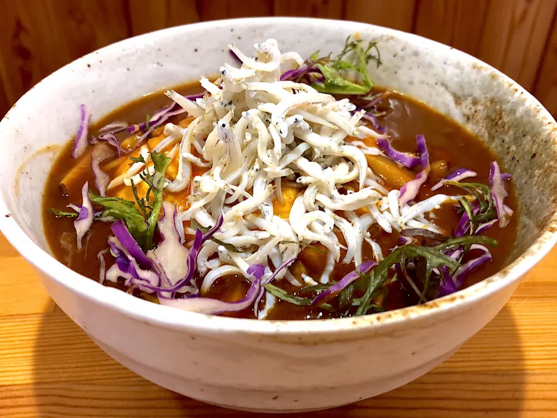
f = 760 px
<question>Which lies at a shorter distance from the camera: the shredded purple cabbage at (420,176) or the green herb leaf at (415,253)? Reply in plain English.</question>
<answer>I'd say the green herb leaf.</answer>
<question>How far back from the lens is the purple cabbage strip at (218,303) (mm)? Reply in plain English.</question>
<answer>About 225 millimeters.</answer>
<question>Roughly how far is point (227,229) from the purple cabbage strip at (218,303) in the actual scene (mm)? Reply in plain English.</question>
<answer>Around 28 millimeters, point to point.</answer>
